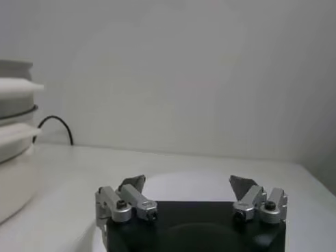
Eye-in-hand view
<question>Which of these two is further from the camera: pixel (81, 107), pixel (25, 190)?</question>
<answer>pixel (81, 107)</answer>
<question>For pixel (69, 57) and pixel (273, 51), whose distance to the camera is larger?</question>
<answer>pixel (69, 57)</answer>
<question>How far off is pixel (171, 133) from whoever took this picture?</question>
<answer>about 623mm</answer>
<question>In this picture, how far from the camera is pixel (222, 107)?</question>
<answer>about 588mm</answer>
<question>At what distance from the camera does pixel (72, 234) appear?</question>
<answer>about 302mm</answer>
<question>Now find how far pixel (273, 51) is from pixel (25, 190).</question>
<answer>about 585mm</answer>
<question>In the actual world, pixel (81, 107) is how far from pixel (222, 107)?</question>
<answer>about 393mm</answer>
<question>Determine the distance from pixel (72, 234) to pixel (171, 133).</question>
<answer>about 370mm</answer>
